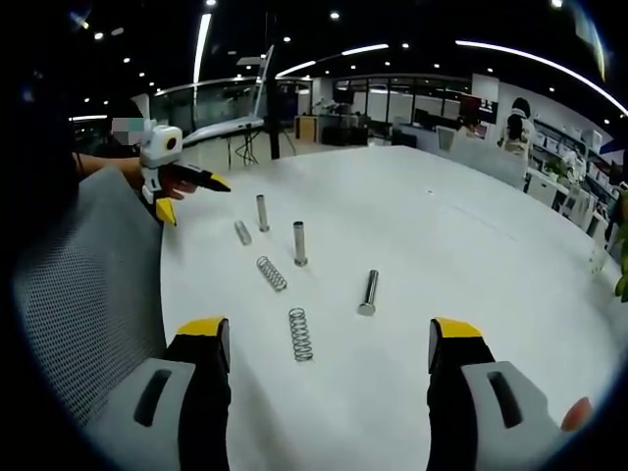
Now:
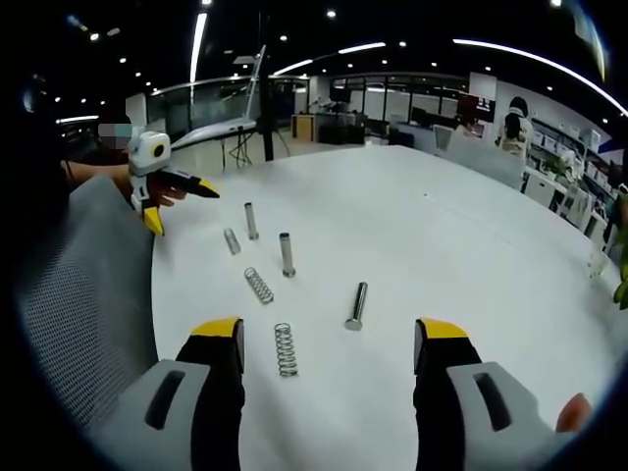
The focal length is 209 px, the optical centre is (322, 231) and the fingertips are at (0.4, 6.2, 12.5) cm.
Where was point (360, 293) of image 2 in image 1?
[371, 280]
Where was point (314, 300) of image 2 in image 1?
[327, 287]
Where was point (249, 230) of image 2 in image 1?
[260, 222]
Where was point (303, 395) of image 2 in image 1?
[317, 381]
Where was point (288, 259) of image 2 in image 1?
[301, 248]
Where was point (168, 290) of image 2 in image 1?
[177, 281]
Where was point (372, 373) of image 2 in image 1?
[386, 357]
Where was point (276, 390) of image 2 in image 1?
[290, 375]
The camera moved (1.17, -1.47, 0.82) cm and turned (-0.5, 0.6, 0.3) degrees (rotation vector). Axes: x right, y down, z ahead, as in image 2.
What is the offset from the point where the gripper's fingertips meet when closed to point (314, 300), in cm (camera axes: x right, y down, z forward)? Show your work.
Same point in image 1: (327, 287)
Lens distortion: too large to triangulate
Depth by eye ≈ 22.0 cm
Right of the camera ≈ -0.9 cm
Down from the camera ≈ 7.6 cm
From the fingertips = (right, down, depth) − fingertips = (-0.9, 7.6, 22.0) − (0.4, 6.2, 12.5) = (-1.3, 1.4, 9.5) cm
Would the fingertips close on that exact spot? no
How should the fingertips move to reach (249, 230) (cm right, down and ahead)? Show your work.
Same point in image 1: (260, 222)
Lens distortion: small
With the camera's turn undone = (260, 222) rotated by (0.5, -0.6, -0.3) degrees = (258, 220)
Parallax in y = 220 − 230 = -10 px
Pixels from centre = 220 − 231 = -11 px
Depth = (focal length × move down − pixels from centre × move ahead) / parallax = (209 × (-1.47) − (-11) × 0.82) / (-10) = (-307.23 − (-9.02)) / (-10) = -298.21 / (-10) = 29.8 cm
Right of the camera ≈ -10.9 cm
Down from the camera ≈ -0.2 cm
From the fingertips = (right, down, depth) − fingertips = (-10.9, -0.2, 29.8) − (0.4, 6.2, 12.5) = (-11.3, -6.4, 17.3) cm
Would the fingertips close on that exact spot? no
